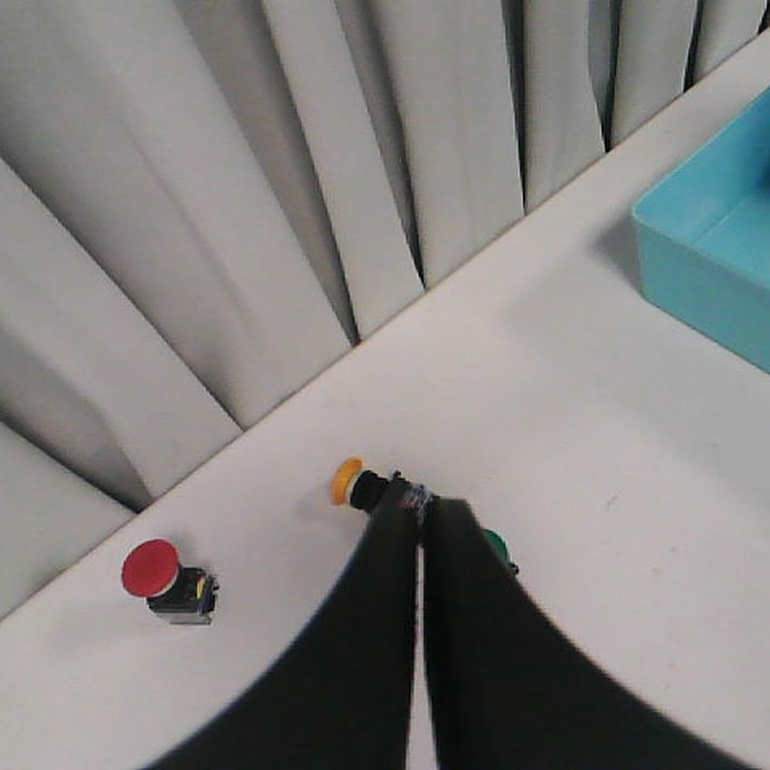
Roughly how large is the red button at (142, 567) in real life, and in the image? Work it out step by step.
Actual size ≈ 3.6 cm
Opposite edges: (122, 567), (177, 567)
Size in pixels = 177 − 122 = 55 px
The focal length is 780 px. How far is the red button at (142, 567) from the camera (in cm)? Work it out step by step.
Depth = focal length × actual size ÷ size in pixels = 780 × 3.6 ÷ 55 = 51.1 cm
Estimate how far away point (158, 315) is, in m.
0.545
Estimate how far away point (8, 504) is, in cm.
52.8
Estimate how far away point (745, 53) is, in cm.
81.0
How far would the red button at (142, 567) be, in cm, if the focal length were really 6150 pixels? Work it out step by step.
Depth = focal length × actual size ÷ size in pixels = 6150 × 3.6 ÷ 55 = 402.5 cm
